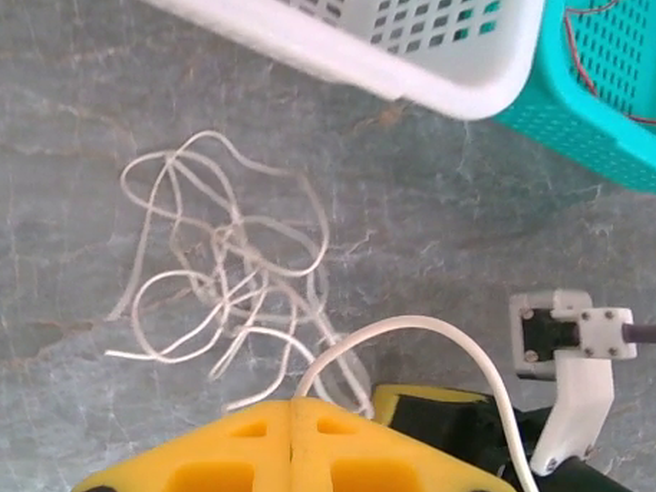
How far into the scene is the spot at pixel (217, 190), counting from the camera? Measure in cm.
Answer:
Around 28.6 centimetres.
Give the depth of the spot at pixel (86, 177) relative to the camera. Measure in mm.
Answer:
253 millimetres or so.
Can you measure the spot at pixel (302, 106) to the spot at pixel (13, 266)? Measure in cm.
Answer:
Close to 16.7 centimetres.
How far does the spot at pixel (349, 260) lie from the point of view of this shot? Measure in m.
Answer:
It's roughly 0.326 metres from the lens.
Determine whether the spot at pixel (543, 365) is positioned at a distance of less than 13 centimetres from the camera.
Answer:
nope
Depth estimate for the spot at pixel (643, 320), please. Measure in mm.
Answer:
The camera is 465 millimetres from the spot at pixel (643, 320).
